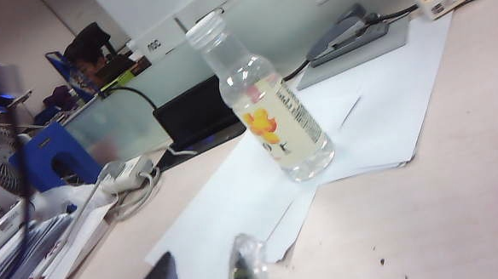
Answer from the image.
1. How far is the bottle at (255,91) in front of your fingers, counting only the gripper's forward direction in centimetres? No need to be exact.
Estimated 28 centimetres.
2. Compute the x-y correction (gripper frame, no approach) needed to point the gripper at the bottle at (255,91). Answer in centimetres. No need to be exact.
Go 2 centimetres to the right and 11 centimetres down.
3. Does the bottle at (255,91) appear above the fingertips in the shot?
Yes.
